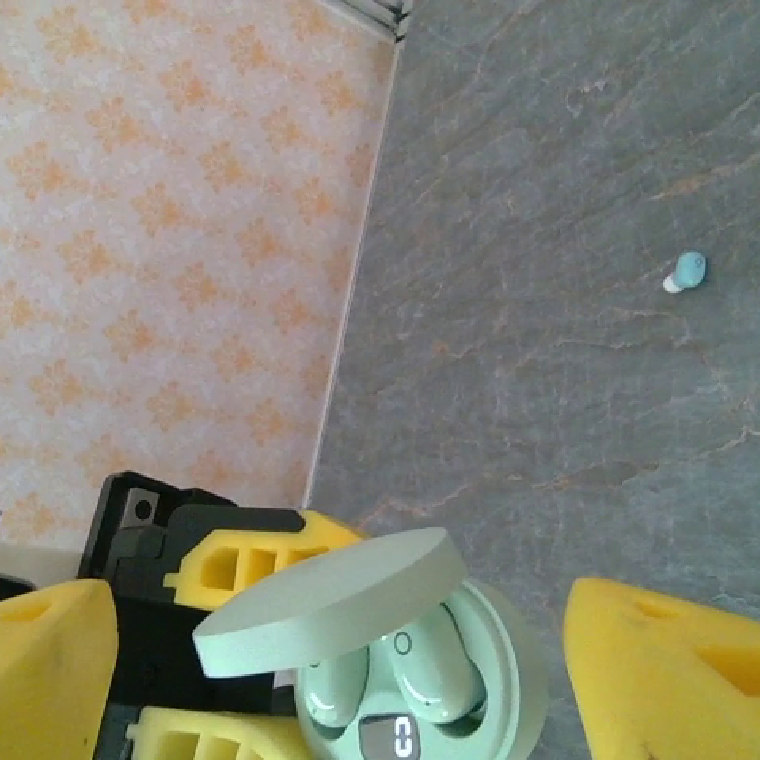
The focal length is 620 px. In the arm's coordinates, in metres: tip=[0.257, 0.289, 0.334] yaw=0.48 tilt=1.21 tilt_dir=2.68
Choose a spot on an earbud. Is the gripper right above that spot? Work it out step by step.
Earbud: at (442, 687)
Spot straight below the gripper: (390, 609)
Error right in the image ≈ -0.009 m, ignoring height (the point only appears right of the landing spot because of the viewpoint)
Error up in the image ≈ -0.012 m
Image right, in the arm's axes = (cos(yaw), sin(yaw)) = (cos(0.48), sin(0.48)) = (0.887, 0.462)
Image up, in the arm's axes = (-sin(yaw), cos(yaw)) = (-0.462, 0.887)
Move = error right · image right + error up · image up = -0.009 · (0.887, 0.462) + (-0.012) · (-0.462, 0.887) = (-0.002, -0.015) m
New position = tip + move = (0.257, 0.289) + (-0.002, -0.015) = (0.255, 0.274) m
Distance to move = √((-0.002)² + (-0.015)²) = 0.015 m
Lined up (within 0.02 m)? 0.015 < 0.02, so yes
